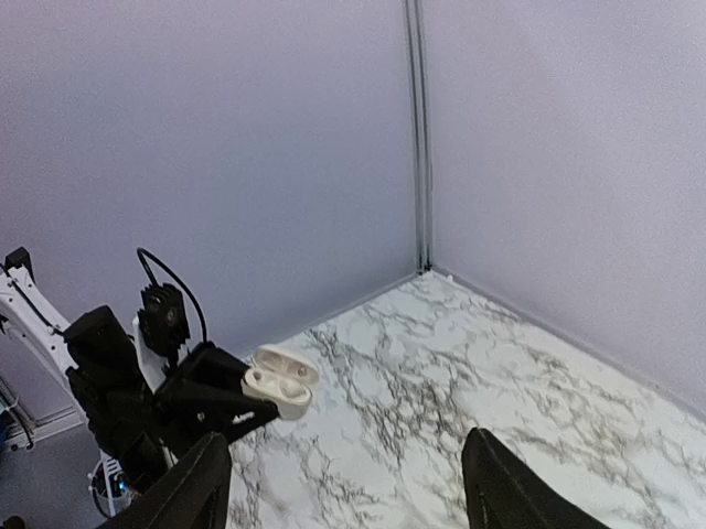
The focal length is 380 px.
[request] How far into the scene is the corner post at (419,132), counting from the camera in inches?
[reply] 33.2in
[request] Checking: how far is the case at (276,386) from my camera right now in inches?
[reply] 10.5in
[request] What is the distance between the camera and the spot at (256,168) in inches?
[reply] 26.5in
[request] Let me know the depth of the spot at (629,159). Use inches.
[reply] 18.2in
[request] Camera-to-spot at (162,298) range in inches?
[reply] 10.1in
[request] Tell me the distance from the camera to the spot at (129,405). Use inches.
[reply] 12.1in
[request] Need depth of the spot at (92,23) from the camera. Use inches.
[reply] 16.5in
